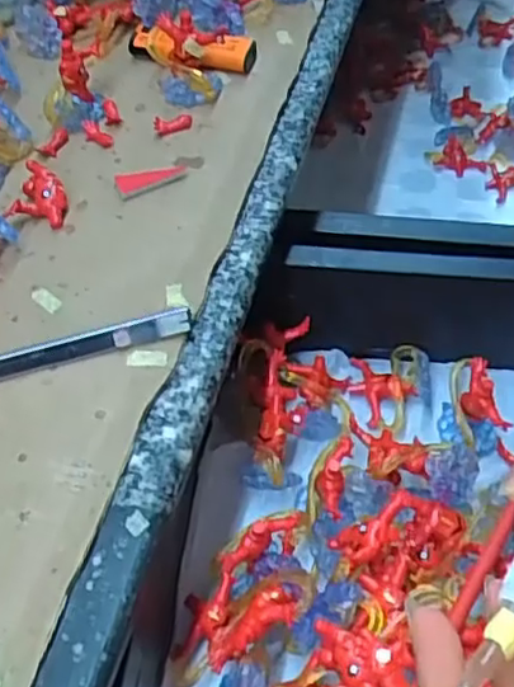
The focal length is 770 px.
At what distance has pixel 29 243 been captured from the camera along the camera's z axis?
1.342 feet

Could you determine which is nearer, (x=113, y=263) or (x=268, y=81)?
(x=113, y=263)

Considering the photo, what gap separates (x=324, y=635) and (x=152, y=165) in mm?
259

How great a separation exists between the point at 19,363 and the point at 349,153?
0.493 metres

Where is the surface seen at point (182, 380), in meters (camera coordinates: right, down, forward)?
(-0.035, 0.017, 0.364)

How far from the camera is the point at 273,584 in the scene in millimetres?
381

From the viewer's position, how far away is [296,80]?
48.0 cm

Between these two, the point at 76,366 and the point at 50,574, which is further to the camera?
the point at 76,366

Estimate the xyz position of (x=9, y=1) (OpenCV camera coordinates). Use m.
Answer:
(-0.179, -0.246, 0.532)

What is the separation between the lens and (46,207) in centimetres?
41.4

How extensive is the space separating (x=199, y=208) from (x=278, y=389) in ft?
0.375

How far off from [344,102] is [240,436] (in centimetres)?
47.3

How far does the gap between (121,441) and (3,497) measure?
53 mm

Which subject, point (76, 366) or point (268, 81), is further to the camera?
point (268, 81)

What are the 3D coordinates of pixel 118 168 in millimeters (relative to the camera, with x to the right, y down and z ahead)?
(-80, -102, 438)

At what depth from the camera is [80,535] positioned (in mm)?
323

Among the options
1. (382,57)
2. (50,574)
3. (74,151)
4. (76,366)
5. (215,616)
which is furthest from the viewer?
(382,57)

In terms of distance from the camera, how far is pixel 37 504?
0.328m

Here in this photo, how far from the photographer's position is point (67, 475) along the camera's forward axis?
1.099 feet

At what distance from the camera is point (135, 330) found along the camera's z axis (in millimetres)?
367

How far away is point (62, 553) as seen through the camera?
12.54 inches

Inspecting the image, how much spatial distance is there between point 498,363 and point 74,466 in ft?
0.930

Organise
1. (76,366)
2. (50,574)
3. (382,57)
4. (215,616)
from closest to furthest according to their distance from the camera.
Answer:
(50,574) → (76,366) → (215,616) → (382,57)
